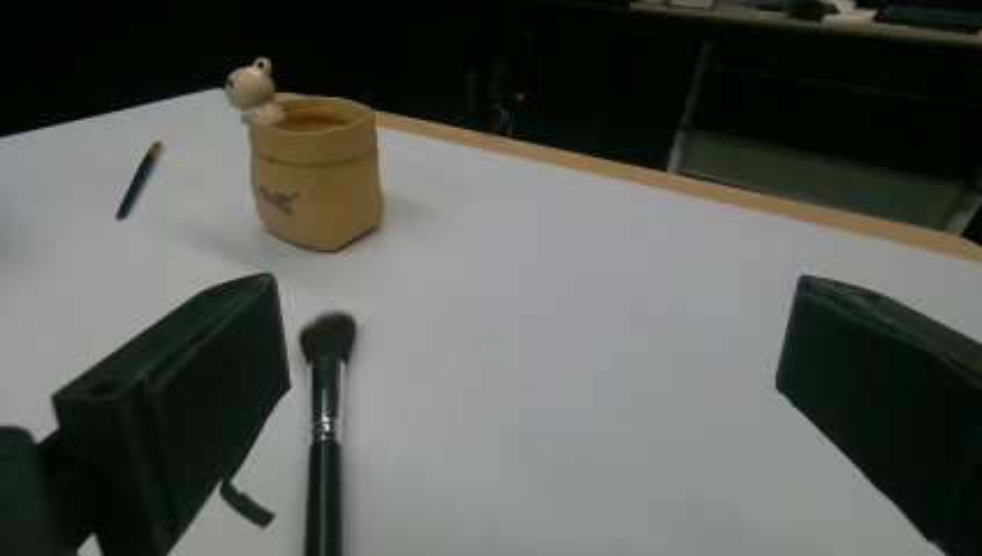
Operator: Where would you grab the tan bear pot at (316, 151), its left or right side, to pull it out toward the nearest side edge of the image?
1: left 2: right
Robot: 1
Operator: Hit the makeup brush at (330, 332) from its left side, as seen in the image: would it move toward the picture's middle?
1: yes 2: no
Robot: 1
